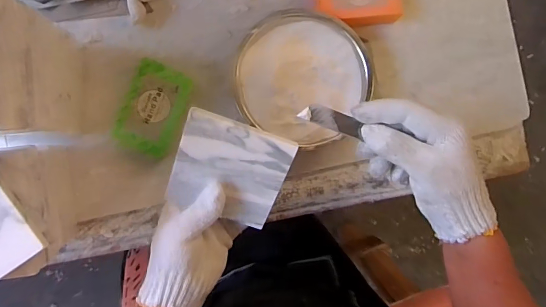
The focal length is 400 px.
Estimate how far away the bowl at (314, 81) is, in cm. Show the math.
Edges: (234, 75), (375, 75)
True size ≈ 15.7 cm
Size in pixels = 375 - 234 = 141 px
Depth = focal length × true size / size in pixels = 400 × 15.7 / 141 = 44.5 cm
